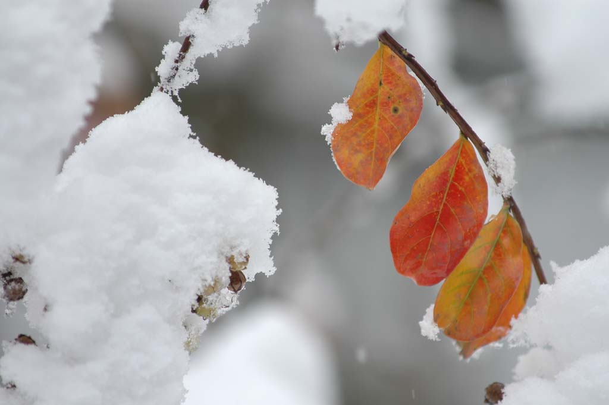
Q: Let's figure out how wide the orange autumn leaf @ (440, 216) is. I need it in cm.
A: 2.6 cm
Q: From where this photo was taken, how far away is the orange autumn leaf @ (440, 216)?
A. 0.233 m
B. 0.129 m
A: A.
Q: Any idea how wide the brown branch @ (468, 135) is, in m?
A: 0.003 m
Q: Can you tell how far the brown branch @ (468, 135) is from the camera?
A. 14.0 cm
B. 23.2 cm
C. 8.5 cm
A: B.
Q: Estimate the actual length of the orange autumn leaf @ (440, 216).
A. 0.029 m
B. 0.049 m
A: B.
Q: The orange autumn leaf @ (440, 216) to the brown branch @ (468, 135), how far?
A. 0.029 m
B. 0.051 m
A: A.
